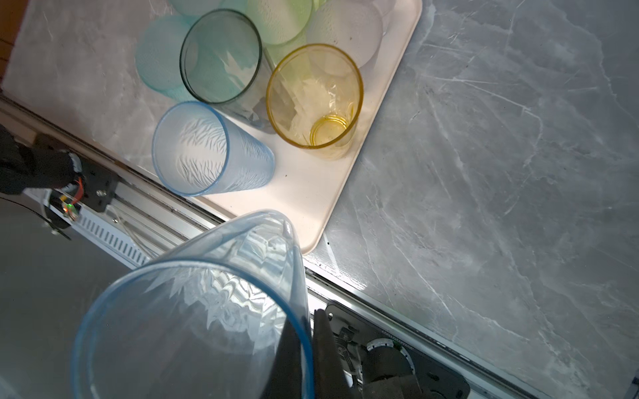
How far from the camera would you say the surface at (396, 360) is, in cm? around 24.6 centimeters
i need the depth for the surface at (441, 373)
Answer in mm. around 294 millimeters
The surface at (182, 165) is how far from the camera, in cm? around 24.7 centimeters
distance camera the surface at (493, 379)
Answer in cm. around 28.4 centimeters
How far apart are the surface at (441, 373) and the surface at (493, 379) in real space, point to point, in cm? around 6.1 centimeters
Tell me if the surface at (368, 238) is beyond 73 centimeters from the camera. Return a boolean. false
